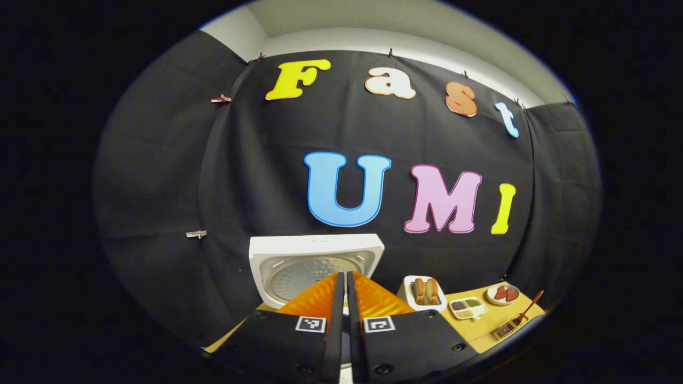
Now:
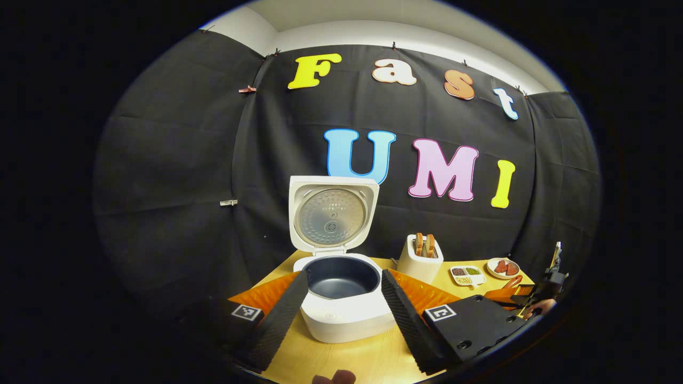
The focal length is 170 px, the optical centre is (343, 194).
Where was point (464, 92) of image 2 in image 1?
[466, 107]
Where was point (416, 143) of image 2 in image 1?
[414, 170]
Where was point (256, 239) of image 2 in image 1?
[230, 274]
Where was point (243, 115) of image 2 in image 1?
[214, 130]
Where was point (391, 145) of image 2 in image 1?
[386, 173]
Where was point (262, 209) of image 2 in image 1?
[233, 243]
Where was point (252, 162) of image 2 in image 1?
[221, 188]
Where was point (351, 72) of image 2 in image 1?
[341, 82]
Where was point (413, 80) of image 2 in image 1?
[411, 93]
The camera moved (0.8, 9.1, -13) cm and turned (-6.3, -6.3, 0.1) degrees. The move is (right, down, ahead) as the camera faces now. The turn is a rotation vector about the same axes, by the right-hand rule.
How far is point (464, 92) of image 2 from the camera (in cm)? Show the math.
Match in image 1: (466, 107)
Lens distortion: too large to triangulate
Estimated depth ~ 58.1 cm
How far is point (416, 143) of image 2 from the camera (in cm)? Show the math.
Match in image 1: (414, 170)
Lens distortion: too large to triangulate
Estimated depth ~ 69.4 cm
